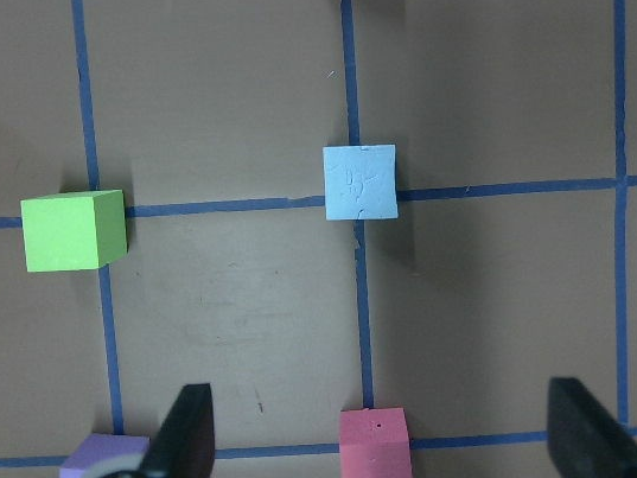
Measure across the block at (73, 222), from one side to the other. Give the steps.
Real size ≈ 6.2 cm
Edge pixels: (71, 194), (77, 269)
Size in pixels = √((77 - 71)² + (269 - 194)²) = 75 px
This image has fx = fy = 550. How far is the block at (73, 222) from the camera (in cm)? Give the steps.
Depth = focal length · real size / size in pixels = 550 · 6.2 / 75 = 45.5 cm
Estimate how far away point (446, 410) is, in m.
0.52
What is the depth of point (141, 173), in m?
0.50
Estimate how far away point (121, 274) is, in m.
0.51
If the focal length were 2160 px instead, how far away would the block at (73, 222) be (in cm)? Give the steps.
Depth = focal length · real size / size in pixels = 2160 · 6.2 / 75 = 178.6 cm
